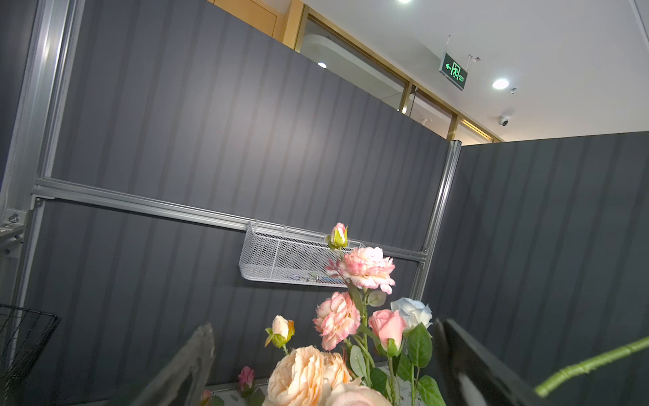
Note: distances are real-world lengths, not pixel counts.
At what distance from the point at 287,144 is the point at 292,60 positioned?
0.218 m

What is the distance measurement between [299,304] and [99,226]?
0.569m

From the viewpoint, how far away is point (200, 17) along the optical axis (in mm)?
539

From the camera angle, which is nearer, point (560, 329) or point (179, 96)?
point (179, 96)

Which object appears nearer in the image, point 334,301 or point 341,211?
point 334,301

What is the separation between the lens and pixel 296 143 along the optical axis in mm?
686

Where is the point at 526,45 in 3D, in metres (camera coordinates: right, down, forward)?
(1.548, -1.128, 1.739)

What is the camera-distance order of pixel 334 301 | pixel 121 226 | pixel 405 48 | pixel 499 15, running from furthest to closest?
pixel 405 48 > pixel 499 15 > pixel 121 226 > pixel 334 301

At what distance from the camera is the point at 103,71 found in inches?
18.92

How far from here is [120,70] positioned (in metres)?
0.492

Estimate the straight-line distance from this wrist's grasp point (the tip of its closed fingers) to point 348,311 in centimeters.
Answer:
22.0

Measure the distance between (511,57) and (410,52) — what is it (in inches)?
32.12

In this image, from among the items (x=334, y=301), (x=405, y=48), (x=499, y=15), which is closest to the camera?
(x=334, y=301)

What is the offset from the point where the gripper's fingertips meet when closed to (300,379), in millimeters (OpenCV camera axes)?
(-23, 109, 127)

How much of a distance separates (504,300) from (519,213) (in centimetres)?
26.9

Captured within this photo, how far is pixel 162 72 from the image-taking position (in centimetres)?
52.3

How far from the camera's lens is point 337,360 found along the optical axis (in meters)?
0.278

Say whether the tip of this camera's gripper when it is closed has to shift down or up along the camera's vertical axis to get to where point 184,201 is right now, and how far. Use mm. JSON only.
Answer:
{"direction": "up", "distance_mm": 55}

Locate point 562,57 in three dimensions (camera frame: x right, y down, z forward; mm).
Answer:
(1831, -1052, 1745)

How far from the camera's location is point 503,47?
180.7cm

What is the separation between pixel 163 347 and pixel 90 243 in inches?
12.15

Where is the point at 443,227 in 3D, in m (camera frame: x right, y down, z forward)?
(0.508, 0.098, 0.975)

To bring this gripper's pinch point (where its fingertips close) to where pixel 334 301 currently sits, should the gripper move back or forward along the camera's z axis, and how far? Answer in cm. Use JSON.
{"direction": "forward", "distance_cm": 21.1}

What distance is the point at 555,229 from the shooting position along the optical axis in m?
0.663

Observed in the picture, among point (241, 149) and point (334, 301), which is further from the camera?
point (241, 149)

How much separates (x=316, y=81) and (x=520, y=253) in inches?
32.11

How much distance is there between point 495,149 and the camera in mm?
848
